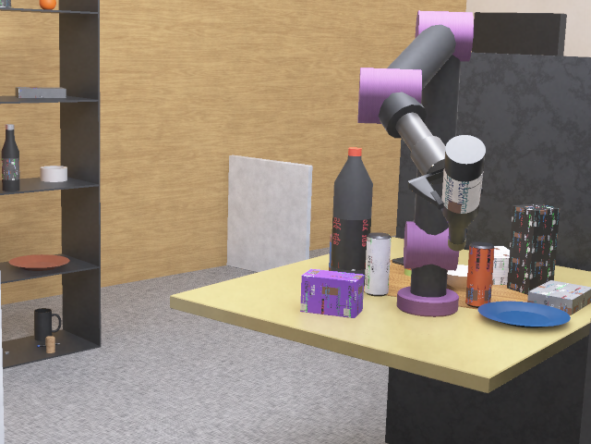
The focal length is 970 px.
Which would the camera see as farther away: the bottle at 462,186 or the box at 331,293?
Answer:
The more distant is the box.
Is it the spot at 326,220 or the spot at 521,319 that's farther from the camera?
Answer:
That's the spot at 326,220.
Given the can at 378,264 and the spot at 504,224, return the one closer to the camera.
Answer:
The nearer one is the can at 378,264.
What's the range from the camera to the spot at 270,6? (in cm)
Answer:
Somewhere near 508 centimeters.
